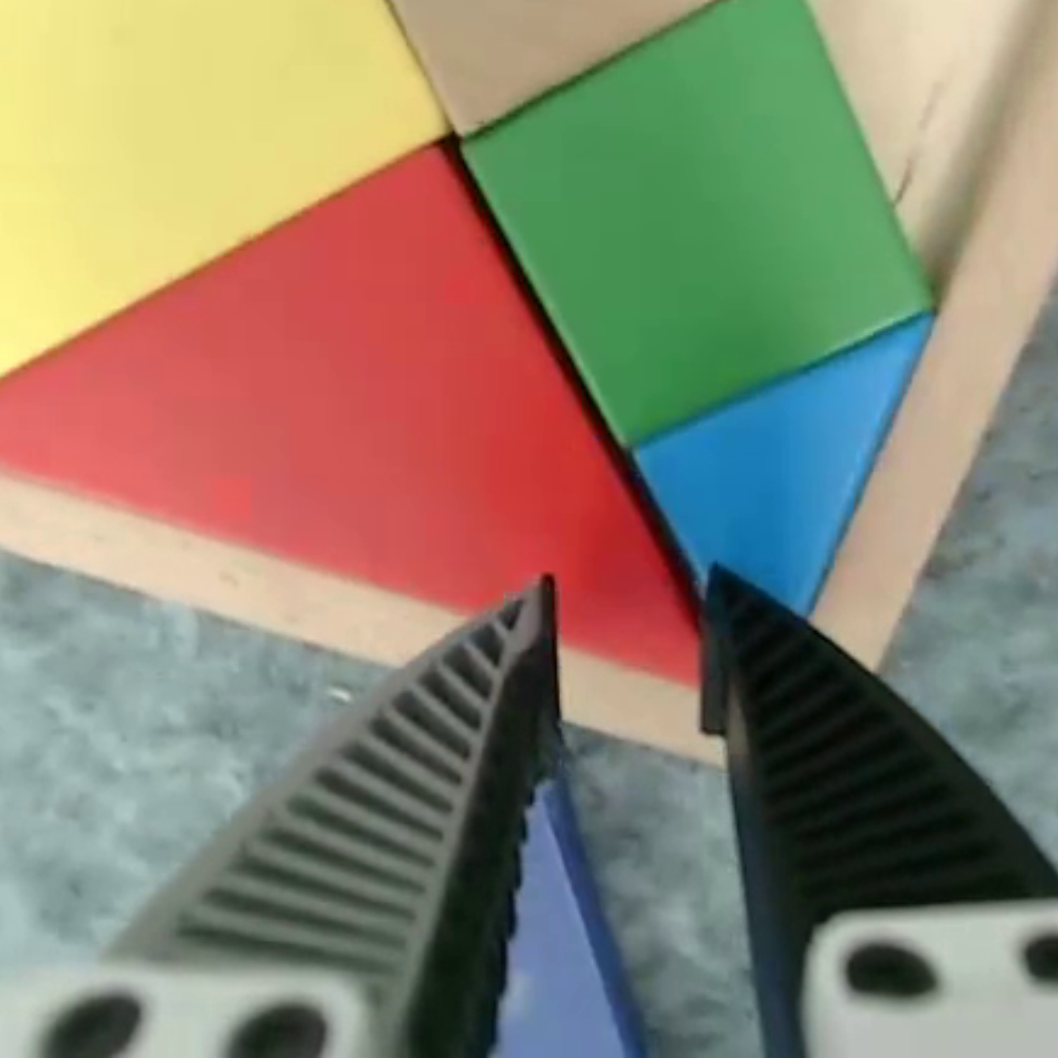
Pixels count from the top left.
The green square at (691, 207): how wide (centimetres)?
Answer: 3.5 centimetres
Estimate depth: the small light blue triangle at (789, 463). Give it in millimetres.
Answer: 116 millimetres
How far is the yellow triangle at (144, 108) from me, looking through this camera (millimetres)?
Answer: 107 millimetres
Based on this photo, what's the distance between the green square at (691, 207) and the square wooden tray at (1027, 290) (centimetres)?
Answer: 3.5 centimetres
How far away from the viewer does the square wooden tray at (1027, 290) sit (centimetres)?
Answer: 11.0 centimetres
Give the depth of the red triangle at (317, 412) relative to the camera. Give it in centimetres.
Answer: 11.7 centimetres
